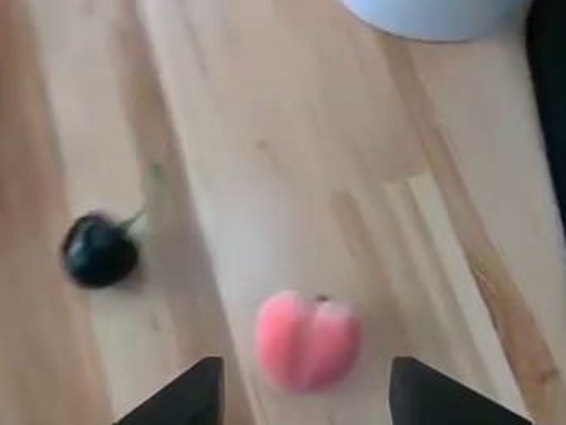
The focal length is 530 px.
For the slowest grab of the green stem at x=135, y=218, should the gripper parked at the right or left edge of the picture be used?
Right
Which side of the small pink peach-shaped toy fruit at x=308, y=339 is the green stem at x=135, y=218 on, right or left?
Left
